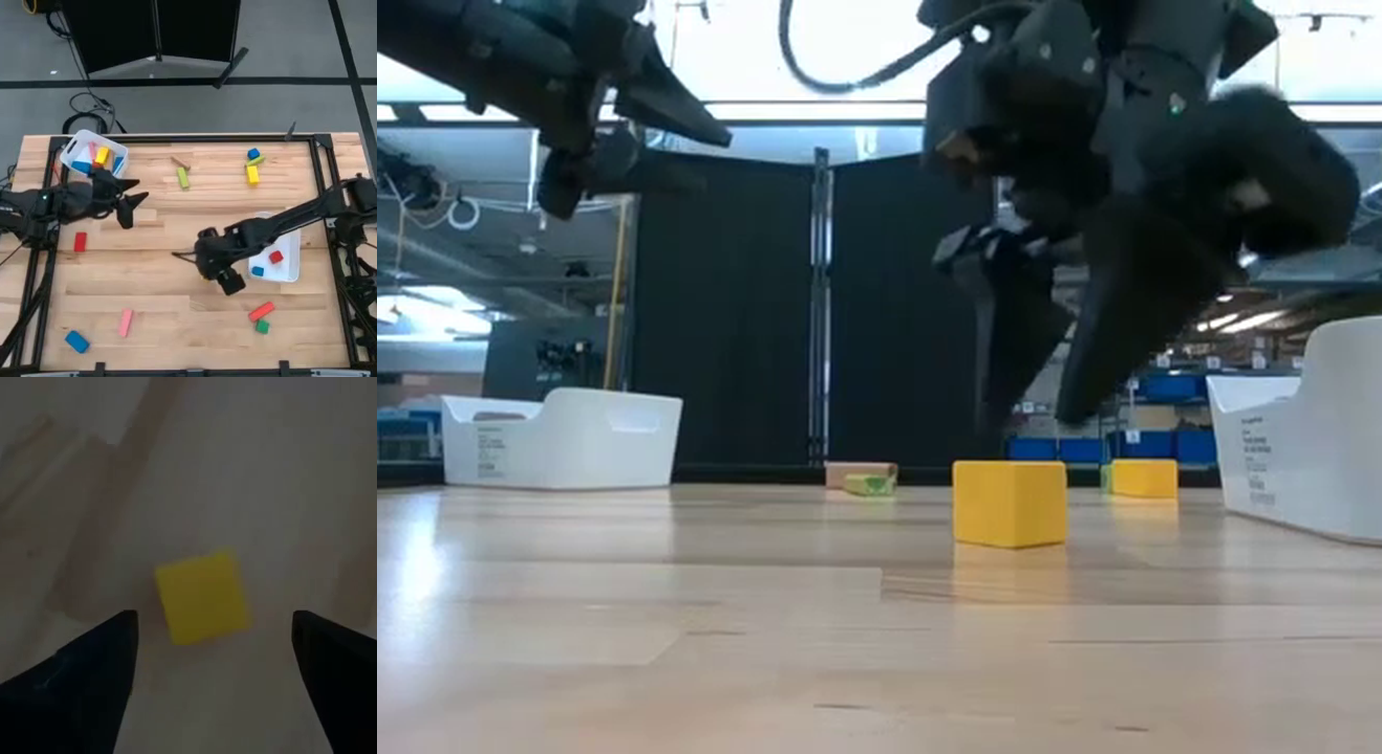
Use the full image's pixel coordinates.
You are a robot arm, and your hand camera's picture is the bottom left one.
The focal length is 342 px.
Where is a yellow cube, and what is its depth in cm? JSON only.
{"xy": [203, 596], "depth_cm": 12.6}
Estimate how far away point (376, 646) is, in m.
0.079
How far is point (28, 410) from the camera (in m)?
0.158
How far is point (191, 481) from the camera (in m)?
0.158
